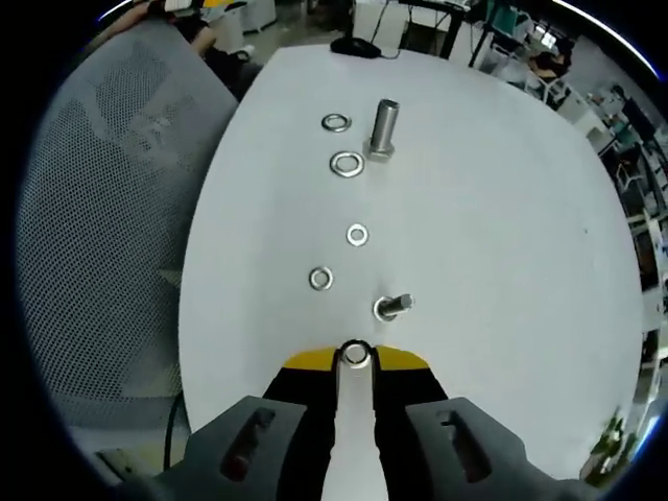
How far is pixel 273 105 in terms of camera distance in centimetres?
25.4

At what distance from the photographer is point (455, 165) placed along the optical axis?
22.9 centimetres

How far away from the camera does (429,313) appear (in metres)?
0.174

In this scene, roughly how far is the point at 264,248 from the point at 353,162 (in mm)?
125

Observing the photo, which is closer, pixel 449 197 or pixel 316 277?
pixel 316 277

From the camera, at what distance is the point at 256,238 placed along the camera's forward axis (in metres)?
0.188

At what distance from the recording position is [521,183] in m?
0.233

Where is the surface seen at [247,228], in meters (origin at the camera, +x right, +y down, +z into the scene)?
(-0.094, -0.021, 0.191)

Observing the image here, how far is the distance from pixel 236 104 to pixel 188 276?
0.888ft

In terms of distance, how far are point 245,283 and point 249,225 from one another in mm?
54

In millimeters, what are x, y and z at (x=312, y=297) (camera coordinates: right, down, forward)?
(-29, 39, 174)

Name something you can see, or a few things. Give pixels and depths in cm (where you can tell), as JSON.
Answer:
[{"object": "small steel washer", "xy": [356, 353], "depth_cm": 12.6}, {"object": "small threaded stud", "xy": [394, 307]}, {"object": "large stud", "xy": [383, 127], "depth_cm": 18.3}, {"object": "white table", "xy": [502, 240], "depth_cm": 20.0}, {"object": "big washer", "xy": [347, 165], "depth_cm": 21.7}, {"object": "grey mesh chair", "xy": [104, 209]}]

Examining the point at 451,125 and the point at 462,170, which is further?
the point at 451,125

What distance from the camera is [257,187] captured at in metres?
0.206

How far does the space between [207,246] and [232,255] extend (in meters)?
0.032

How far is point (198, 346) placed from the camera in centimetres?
15.2

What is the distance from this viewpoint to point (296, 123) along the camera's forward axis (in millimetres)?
240

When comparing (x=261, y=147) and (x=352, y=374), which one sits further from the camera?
(x=261, y=147)
